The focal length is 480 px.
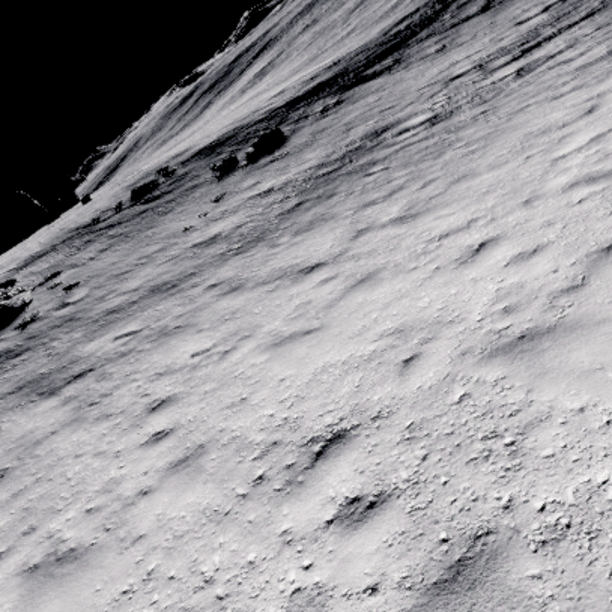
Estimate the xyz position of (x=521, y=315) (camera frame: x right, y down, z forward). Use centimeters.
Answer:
(249, 10, 539)

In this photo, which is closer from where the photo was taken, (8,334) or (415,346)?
(415,346)

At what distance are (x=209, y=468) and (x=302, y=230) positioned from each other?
8513mm

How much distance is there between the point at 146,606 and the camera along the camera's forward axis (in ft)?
15.2

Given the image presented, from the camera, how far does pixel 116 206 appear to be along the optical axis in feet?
99.2

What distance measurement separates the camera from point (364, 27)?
40.5 m

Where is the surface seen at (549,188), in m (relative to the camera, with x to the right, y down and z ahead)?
(4.22, -2.04, 7.99)

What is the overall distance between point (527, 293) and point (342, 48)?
39.5 metres

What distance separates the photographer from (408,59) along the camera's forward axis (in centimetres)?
2619

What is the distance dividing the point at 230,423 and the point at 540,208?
5.84m

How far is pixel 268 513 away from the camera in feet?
15.9

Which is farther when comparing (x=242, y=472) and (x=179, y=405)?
(x=179, y=405)

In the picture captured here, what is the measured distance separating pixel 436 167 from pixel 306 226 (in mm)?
3912

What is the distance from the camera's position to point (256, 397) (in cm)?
695

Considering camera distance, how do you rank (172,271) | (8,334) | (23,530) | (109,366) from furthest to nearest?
1. (8,334)
2. (172,271)
3. (109,366)
4. (23,530)

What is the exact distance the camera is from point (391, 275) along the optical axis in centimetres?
823

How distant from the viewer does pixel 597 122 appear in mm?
9359

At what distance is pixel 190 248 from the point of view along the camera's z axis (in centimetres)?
1731

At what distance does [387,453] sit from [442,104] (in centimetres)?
1659

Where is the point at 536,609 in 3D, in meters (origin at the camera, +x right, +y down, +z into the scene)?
(1.38, 1.81, 2.81)

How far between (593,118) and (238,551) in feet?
34.6

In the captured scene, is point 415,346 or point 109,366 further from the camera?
point 109,366

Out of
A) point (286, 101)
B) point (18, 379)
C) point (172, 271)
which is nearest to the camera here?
point (18, 379)
